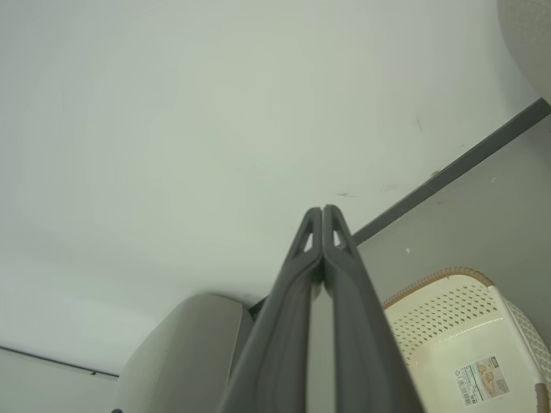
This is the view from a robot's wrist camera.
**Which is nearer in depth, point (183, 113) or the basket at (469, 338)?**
The basket at (469, 338).

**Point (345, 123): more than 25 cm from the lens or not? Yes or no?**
Yes.

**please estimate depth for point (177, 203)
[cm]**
~80.1 cm.

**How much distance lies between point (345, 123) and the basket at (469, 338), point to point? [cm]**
~44.1 cm.

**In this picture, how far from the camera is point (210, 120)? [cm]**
~58.7 cm.

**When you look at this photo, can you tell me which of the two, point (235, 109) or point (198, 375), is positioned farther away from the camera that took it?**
Point (198, 375).

